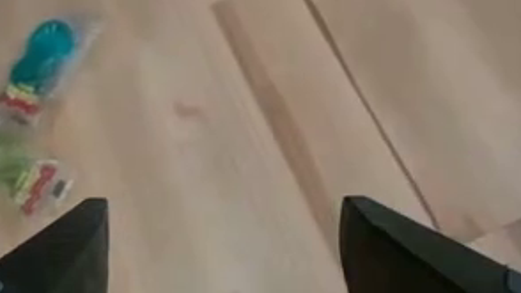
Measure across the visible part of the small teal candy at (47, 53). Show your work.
Physical size ≈ 3.8 cm
Edge pixels: (29, 86), (65, 23)
Size in pixels = sqrt((65 - 29)^2 + (86 - 23)^2) = 73 px
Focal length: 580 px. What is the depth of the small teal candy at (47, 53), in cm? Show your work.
Distance from the camera = focal length * physical size / size in pixels = 580 * 3.8 / 73 = 30.2 cm
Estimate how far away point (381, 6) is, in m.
0.283
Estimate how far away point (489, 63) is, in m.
0.264
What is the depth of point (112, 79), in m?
0.294
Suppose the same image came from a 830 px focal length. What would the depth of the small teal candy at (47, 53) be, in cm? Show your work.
Distance from the camera = focal length * physical size / size in pixels = 830 * 3.8 / 73 = 43.2 cm
